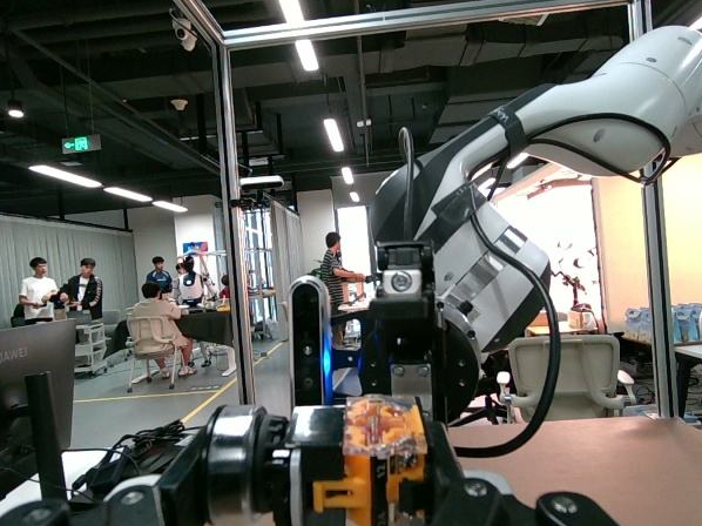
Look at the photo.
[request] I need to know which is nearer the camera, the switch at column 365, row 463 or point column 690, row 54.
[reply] the switch at column 365, row 463
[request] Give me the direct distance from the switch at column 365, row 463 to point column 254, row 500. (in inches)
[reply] 1.3 inches
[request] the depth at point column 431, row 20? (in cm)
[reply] 127.8 centimetres
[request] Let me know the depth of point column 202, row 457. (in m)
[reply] 0.132 metres
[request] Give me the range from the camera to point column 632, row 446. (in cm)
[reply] 107.1 centimetres
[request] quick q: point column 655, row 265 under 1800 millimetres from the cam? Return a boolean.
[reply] true
